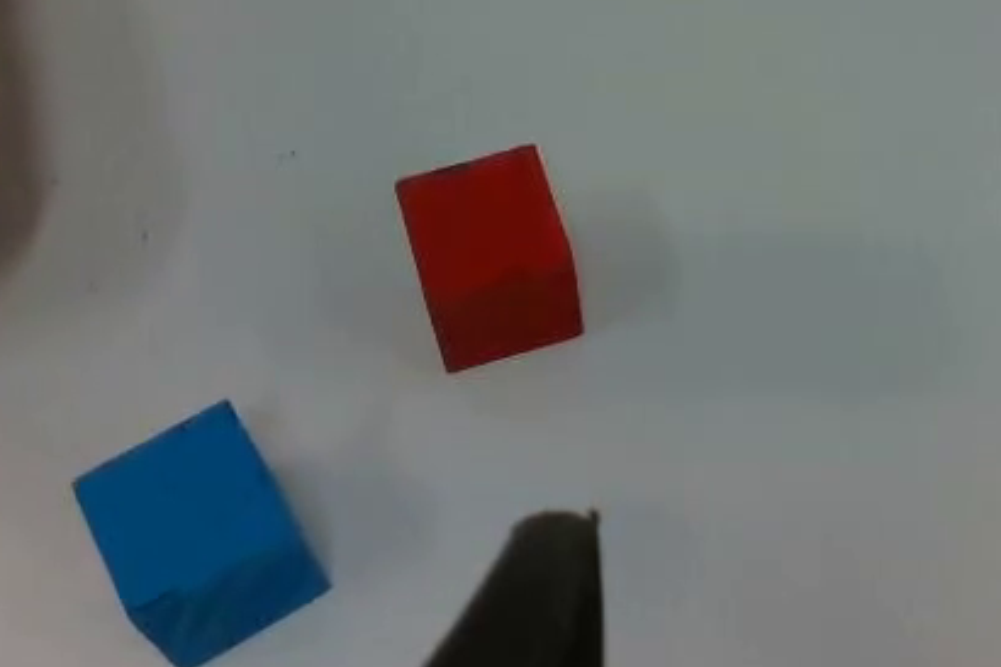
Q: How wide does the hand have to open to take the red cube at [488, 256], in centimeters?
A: The red cube at [488, 256]: about 4.8 centimeters.
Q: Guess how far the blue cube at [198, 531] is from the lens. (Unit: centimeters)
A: Roughly 41.9 centimeters.
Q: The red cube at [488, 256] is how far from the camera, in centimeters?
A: It's about 46.9 centimeters away.
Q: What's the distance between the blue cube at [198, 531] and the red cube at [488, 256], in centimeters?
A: Around 11.8 centimeters.
